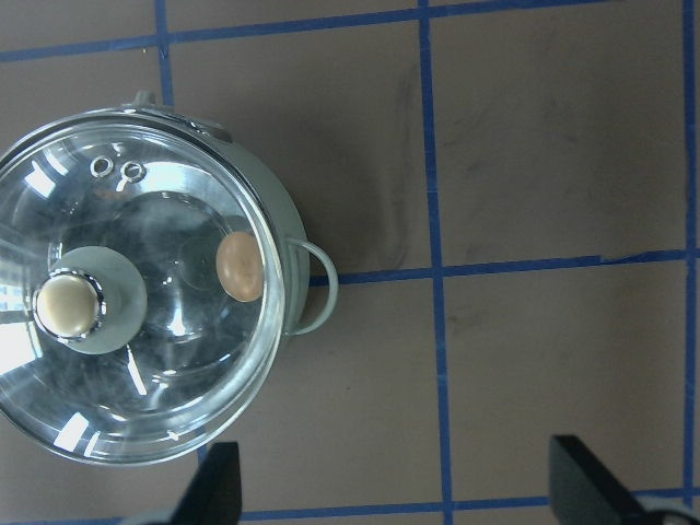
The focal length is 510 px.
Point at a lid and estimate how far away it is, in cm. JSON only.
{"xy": [142, 287], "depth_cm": 32.5}
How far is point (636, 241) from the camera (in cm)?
47.1
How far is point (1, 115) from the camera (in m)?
0.482
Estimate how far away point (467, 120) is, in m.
0.466
